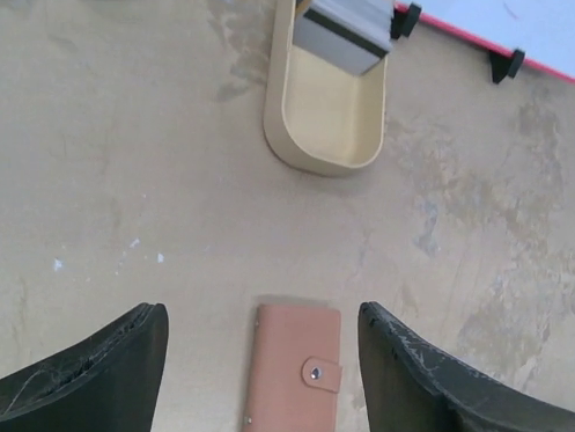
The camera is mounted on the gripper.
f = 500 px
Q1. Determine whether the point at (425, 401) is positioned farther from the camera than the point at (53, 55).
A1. No.

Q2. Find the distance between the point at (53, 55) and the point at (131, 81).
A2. Approx. 5.6 cm.

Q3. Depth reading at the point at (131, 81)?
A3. Approx. 38.2 cm.

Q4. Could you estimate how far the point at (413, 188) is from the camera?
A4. Approx. 50.5 cm.

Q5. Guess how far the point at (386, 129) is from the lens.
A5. Approx. 50.0 cm.

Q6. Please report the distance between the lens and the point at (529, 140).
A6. Approx. 60.9 cm.

